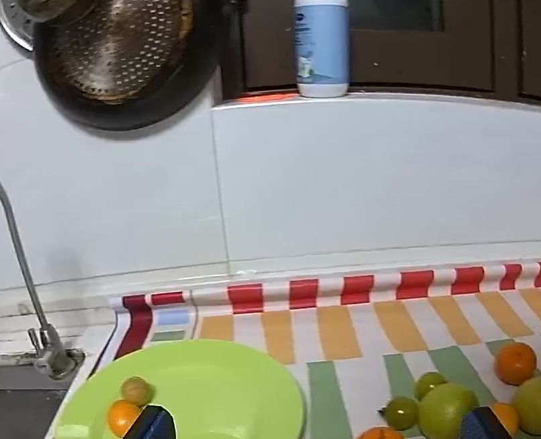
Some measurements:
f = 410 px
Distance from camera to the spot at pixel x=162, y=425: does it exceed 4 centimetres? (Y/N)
Y
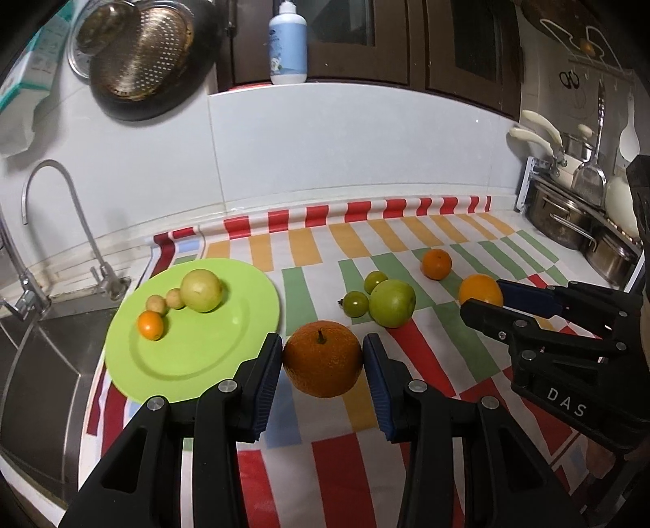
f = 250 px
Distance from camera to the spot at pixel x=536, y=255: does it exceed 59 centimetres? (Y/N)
N
